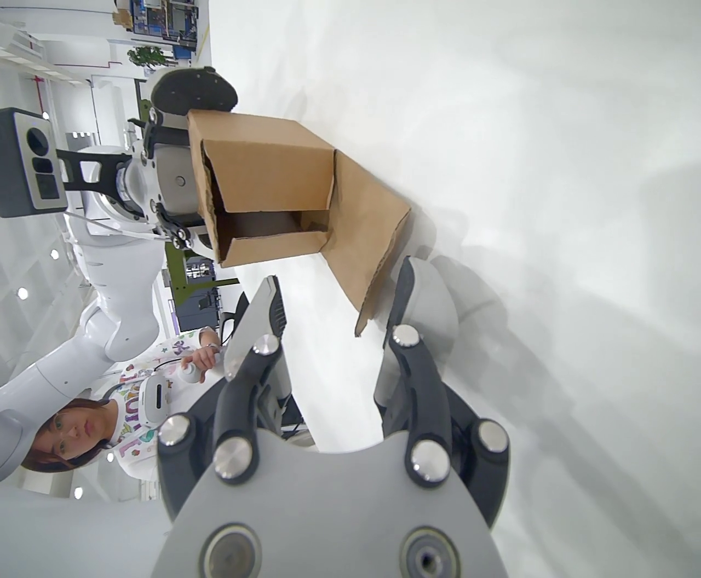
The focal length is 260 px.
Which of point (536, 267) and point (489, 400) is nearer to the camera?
point (536, 267)

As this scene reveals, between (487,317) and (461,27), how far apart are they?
3.92 inches

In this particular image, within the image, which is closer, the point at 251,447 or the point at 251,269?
the point at 251,447

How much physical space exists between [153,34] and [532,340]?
5127mm

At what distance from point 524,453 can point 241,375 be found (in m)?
0.101

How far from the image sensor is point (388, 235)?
0.123 meters

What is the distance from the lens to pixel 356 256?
5.99 inches

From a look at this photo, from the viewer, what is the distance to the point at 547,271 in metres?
0.072

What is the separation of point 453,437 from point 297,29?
25.9cm

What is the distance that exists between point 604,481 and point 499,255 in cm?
7.3

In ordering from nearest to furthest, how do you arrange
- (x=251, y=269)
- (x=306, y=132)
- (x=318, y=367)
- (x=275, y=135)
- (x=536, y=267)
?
(x=536, y=267), (x=275, y=135), (x=306, y=132), (x=318, y=367), (x=251, y=269)

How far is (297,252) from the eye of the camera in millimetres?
186

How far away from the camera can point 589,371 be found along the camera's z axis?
6.6 centimetres

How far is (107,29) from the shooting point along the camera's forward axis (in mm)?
3190

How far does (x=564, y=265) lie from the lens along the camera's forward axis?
2.70 inches

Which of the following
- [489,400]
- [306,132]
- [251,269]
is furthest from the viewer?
[251,269]

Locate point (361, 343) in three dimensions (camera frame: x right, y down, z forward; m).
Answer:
(0.013, 0.048, 0.183)

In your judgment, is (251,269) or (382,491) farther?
(251,269)

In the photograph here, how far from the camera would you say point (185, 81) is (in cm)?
15.3

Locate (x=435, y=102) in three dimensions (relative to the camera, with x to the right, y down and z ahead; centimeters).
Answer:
(3.5, -6.5, 9.6)

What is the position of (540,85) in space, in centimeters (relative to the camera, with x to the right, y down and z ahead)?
(5.4, -5.1, 6.5)

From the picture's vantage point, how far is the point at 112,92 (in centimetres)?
411.9

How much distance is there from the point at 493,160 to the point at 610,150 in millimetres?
31
